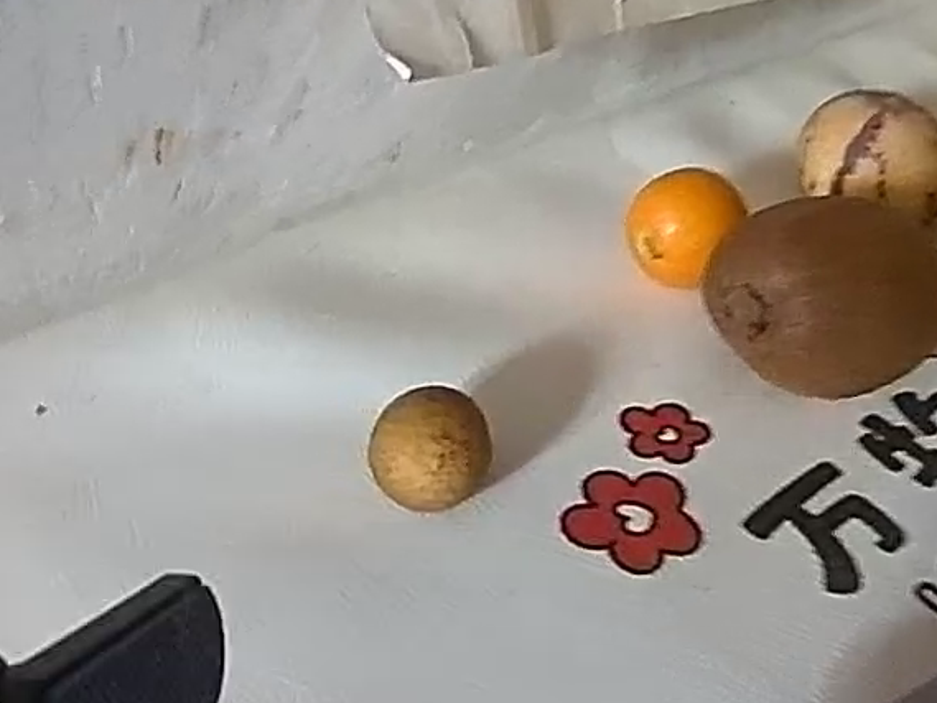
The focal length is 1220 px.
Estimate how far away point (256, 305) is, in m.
0.310
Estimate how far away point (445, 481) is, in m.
0.259
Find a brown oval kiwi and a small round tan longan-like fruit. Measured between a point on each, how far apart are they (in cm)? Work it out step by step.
Brown oval kiwi: pixel (829, 297), depth ≈ 29.2 cm
Small round tan longan-like fruit: pixel (430, 448), depth ≈ 25.8 cm
Offset across the image ≈ 9.7 cm
Depth offset = 29.2 − 25.8 = 3.4 cm
Straight-line distance = √(offset across the image² + depth offset²) = √(9.7² + 3.4²) = 10.3 cm
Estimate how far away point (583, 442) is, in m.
0.293
